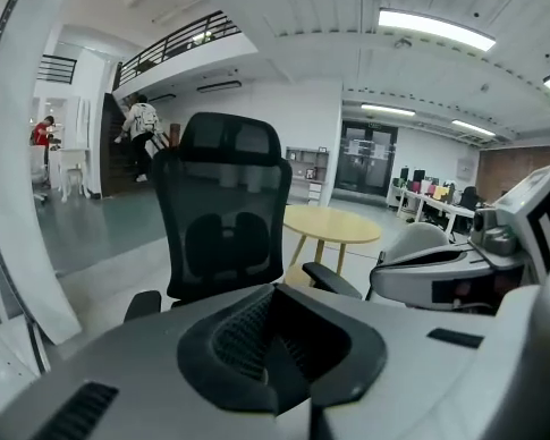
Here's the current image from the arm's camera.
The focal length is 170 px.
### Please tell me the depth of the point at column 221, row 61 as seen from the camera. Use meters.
2.06 m

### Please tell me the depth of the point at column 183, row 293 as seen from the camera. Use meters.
0.58 m

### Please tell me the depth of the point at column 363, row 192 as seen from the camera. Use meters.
4.90 m

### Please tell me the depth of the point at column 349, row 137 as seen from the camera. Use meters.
4.57 m

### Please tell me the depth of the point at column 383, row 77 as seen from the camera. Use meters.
2.18 m

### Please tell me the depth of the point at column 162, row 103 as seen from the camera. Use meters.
3.79 m

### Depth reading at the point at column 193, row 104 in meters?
3.53 m

